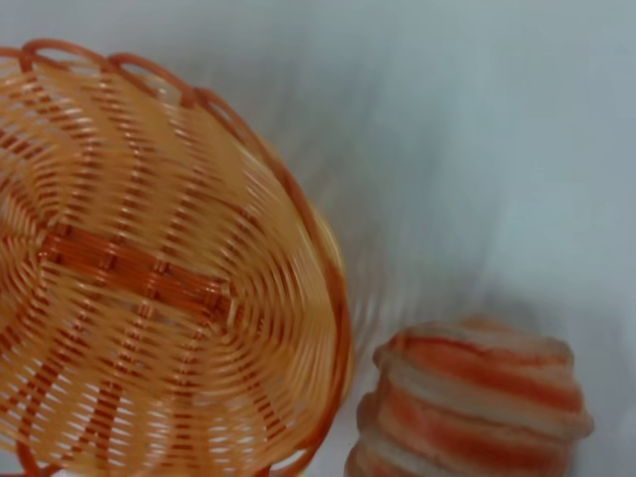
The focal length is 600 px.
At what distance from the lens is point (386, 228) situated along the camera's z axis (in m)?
0.199

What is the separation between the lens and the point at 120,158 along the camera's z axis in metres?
0.215

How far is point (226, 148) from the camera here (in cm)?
18.5

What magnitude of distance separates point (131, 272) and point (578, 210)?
151 millimetres

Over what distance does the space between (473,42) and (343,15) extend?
0.045m

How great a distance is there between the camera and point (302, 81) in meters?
0.209

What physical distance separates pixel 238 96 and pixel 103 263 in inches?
3.04

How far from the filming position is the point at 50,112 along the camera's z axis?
0.210 meters

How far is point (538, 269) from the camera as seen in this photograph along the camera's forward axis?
0.185 meters

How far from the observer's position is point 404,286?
0.645 ft

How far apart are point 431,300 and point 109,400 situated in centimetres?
11.4

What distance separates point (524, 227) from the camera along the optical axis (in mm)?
186

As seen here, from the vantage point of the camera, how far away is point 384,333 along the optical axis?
19.8cm

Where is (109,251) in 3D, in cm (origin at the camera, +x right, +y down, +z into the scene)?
(-7.7, 0.4, 21.8)

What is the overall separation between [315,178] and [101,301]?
0.089 meters

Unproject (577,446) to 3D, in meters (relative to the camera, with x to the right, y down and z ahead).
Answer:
(0.075, 0.062, 0.181)

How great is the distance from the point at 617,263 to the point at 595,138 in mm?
38

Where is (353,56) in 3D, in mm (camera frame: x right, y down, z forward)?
(10, -62, 204)
